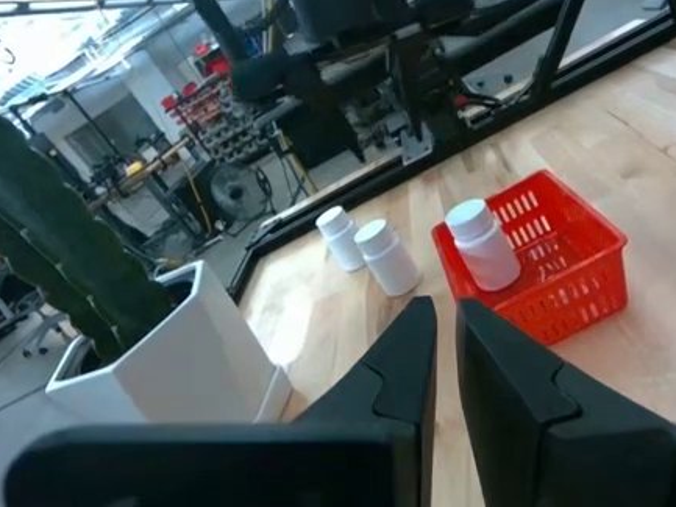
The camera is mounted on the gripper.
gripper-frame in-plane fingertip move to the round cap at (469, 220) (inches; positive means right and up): 2, -3
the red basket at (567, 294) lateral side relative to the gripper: right
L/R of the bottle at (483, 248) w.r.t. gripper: right
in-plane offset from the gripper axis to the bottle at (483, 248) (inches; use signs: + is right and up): 2, -4
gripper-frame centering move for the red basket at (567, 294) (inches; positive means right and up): 4, -4
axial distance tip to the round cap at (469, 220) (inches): 11
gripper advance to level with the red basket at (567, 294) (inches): 8
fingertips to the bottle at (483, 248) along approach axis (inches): 11
